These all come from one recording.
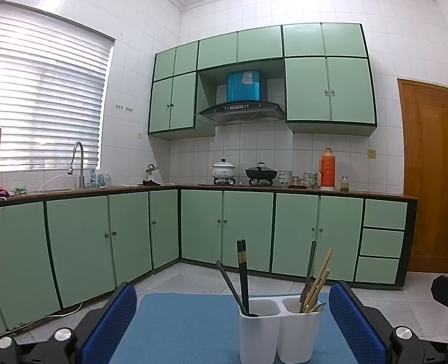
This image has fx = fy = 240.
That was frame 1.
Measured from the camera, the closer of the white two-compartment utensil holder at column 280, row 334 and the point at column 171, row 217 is the white two-compartment utensil holder at column 280, row 334.
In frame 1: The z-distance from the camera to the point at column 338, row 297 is 0.10 m.
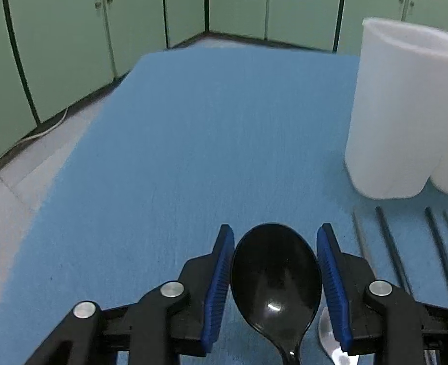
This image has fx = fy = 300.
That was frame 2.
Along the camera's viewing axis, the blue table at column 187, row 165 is 0.25 m out.
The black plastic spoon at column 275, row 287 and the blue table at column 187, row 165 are 0.16 m apart.
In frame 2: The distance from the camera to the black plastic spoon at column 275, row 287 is 0.11 m.
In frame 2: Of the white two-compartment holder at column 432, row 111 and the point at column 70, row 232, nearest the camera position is the white two-compartment holder at column 432, row 111.
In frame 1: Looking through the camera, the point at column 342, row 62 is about 1.71 m away.
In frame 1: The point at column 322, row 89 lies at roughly 1.80 m from the camera.
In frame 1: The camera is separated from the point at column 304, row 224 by 1.78 m.
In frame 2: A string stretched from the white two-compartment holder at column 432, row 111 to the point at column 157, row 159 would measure 0.21 m.
